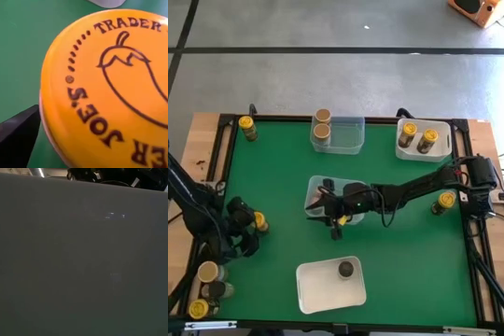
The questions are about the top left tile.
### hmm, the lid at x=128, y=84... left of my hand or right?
Right.

